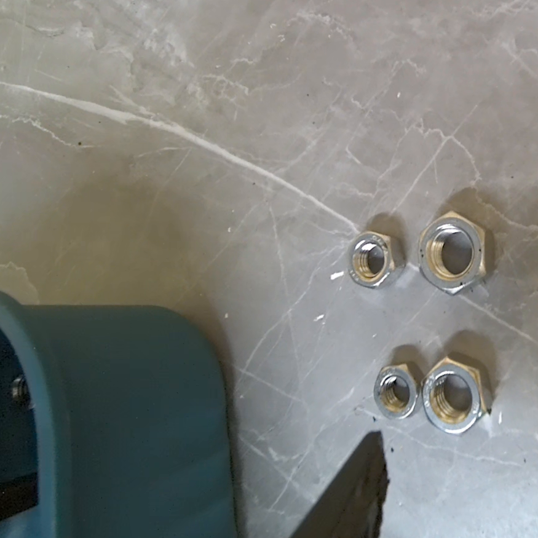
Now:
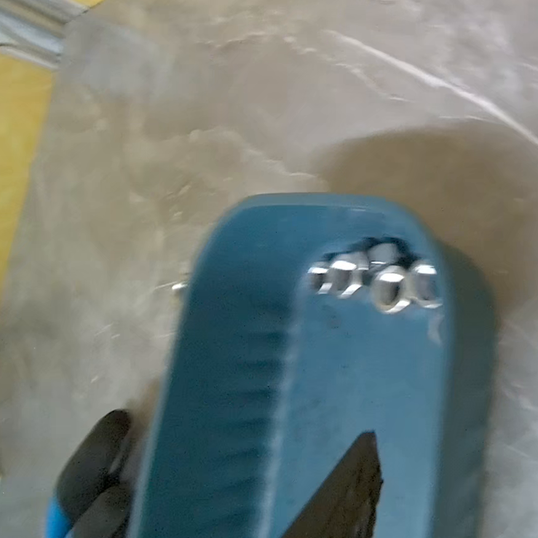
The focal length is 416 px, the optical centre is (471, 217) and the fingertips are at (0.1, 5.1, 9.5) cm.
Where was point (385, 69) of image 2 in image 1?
[66, 114]
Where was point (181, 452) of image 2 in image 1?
out of view
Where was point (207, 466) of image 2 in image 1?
out of view
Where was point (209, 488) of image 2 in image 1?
out of view
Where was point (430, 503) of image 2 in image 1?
out of view
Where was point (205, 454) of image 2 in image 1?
out of view
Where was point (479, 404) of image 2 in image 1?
[204, 481]
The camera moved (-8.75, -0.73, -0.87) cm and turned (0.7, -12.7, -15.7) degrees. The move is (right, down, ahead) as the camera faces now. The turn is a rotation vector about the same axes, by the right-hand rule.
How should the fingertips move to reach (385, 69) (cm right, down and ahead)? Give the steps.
Match in image 1: (66, 114)
Lens distortion: small
With the camera's turn undone = (66, 114) rotated by (-0.7, 12.7, 15.7) degrees = (249, 57)
Disparity in x = 249 - 385 = -136 px
Pixels from centre = 249 - 471 = -222 px
Depth = (focal length * move right - pixels from centre * move ahead) / disparity = (416 * (-8.75) - (-222) * (-0.87)) / (-136) = (-3640 - 193.14) / (-136) = -3833.14 / (-136) = 28.2 cm
Right of the camera: about -5.9 cm
Down from the camera: about -9.4 cm
From the fingertips = (right, down, depth) - fingertips = (-5.9, -9.4, 28.2) - (0.1, 5.1, 9.5) = (-6.0, -14.5, 18.7) cm
Would closing now pinch that exact spot? no
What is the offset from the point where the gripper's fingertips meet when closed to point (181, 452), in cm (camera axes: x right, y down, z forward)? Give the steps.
Match in image 1: out of view, so can't triangulate
Depth by eye: about 21.9 cm
Right of the camera: about -15.4 cm
Down from the camera: about 11.6 cm
From the fingertips = (right, down, depth) - fingertips = (-15.4, 11.6, 21.9) - (0.1, 5.1, 9.5) = (-15.5, 6.5, 12.4) cm
Would closing now pinch that exact spot? no
